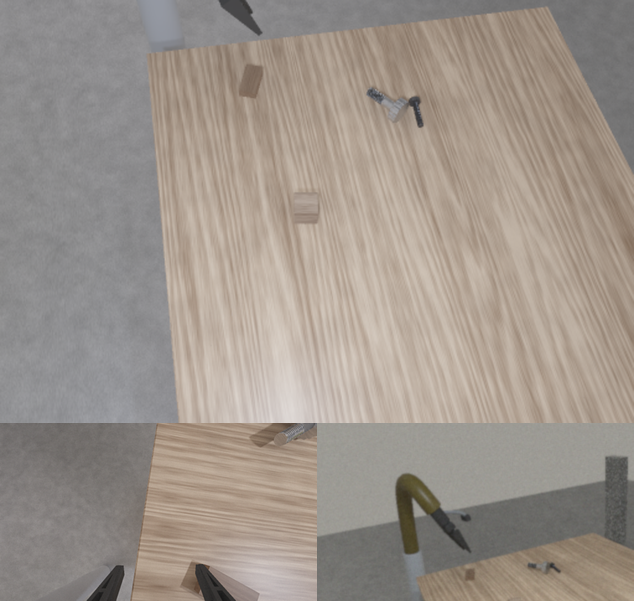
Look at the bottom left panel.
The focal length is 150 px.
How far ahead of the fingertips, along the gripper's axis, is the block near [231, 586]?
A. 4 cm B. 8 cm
A. 4 cm
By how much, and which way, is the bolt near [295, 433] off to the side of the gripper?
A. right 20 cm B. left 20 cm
A. right 20 cm
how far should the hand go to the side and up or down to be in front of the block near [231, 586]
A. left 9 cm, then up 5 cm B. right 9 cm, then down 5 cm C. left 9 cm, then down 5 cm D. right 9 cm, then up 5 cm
B. right 9 cm, then down 5 cm
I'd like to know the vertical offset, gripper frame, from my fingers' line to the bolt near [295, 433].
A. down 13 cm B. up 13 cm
B. up 13 cm
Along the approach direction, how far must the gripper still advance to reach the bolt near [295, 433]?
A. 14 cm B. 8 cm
A. 14 cm
